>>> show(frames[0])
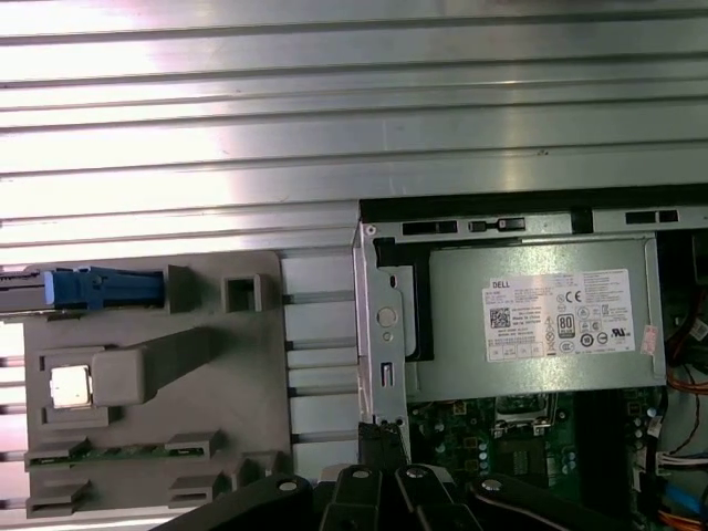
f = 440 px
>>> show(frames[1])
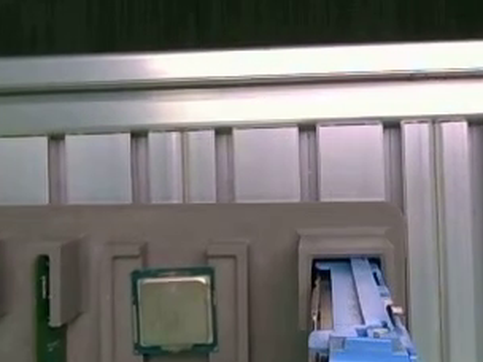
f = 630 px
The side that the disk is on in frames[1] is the right.
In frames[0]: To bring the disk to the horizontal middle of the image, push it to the right.
